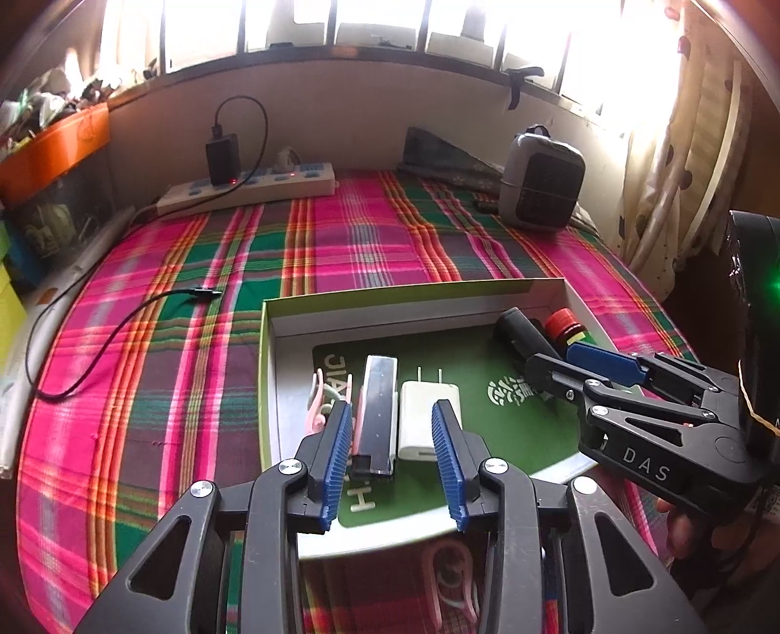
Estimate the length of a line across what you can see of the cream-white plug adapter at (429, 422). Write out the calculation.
Actual span: about 4.3 cm
Edges: (428, 461), (432, 382)
Span in the image = sqrt((432 - 428)^2 + (461 - 382)^2) = 79 px
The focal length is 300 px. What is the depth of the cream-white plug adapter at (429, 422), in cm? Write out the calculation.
Depth = focal length * actual span / span in the image = 300 * 4.3 / 79 = 16.3 cm
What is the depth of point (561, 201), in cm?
32.5
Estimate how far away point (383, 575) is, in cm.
11.1
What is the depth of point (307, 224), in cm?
30.7
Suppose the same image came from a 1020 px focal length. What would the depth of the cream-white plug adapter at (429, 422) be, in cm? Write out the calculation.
Depth = focal length * actual span / span in the image = 1020 * 4.3 / 79 = 55.5 cm
